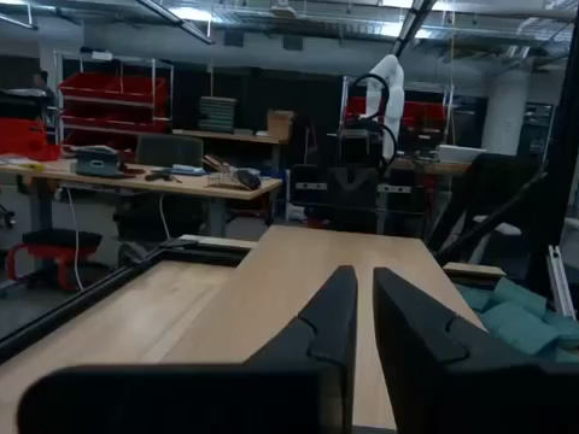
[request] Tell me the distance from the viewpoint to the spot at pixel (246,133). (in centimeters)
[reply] Estimated at 469.3 cm.
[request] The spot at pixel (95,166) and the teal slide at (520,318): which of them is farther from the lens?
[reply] I think the spot at pixel (95,166).
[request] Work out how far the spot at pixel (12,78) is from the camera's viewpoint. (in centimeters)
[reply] Approximately 525.5 cm.
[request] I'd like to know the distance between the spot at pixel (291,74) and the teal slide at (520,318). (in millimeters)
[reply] About 4766 mm, straight-line.
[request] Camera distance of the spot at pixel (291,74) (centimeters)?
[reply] Roughly 484.2 cm from the viewpoint.
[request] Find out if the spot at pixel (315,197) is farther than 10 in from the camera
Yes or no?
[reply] Yes.
